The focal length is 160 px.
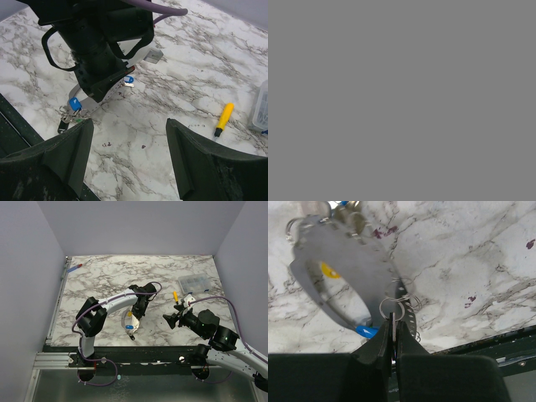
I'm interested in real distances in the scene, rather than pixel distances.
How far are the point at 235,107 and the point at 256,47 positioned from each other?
0.242 meters

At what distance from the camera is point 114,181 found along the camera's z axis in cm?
34.5

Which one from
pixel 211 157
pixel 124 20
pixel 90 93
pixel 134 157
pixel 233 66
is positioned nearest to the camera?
pixel 211 157

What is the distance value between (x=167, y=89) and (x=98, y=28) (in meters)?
0.278

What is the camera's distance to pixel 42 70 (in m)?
0.474

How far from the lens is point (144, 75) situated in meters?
0.464

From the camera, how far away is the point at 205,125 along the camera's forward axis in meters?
0.398

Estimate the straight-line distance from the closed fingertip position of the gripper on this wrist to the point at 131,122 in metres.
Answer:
0.255

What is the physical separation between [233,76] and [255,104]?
0.106 m

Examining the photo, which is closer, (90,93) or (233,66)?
(90,93)

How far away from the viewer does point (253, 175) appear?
4.4 centimetres

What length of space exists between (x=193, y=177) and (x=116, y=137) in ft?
1.039

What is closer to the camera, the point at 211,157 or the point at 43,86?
the point at 211,157

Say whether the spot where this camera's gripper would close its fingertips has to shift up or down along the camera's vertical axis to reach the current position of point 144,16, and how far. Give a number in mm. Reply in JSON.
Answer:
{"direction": "up", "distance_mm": 115}

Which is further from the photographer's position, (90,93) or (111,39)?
(90,93)

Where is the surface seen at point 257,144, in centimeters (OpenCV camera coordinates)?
(28.4, 9.9, 37.8)

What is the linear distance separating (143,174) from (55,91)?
31.0 centimetres

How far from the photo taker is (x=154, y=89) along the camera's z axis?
0.445 m

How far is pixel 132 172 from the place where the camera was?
1.156ft

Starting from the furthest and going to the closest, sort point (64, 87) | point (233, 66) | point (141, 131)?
point (233, 66) → point (64, 87) → point (141, 131)

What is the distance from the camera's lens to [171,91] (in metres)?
0.442

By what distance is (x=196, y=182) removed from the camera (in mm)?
78

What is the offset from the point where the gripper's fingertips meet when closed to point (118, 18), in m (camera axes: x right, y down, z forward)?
(-0.014, -0.115, 0.038)

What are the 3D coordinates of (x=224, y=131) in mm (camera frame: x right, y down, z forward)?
(213, 72, 392)

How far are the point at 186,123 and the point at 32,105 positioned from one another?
1.300 feet

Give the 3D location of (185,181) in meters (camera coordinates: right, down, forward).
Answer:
(0.029, 0.047, 0.095)

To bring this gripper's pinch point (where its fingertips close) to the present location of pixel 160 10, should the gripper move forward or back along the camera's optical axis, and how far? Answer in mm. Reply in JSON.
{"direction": "forward", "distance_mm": 25}
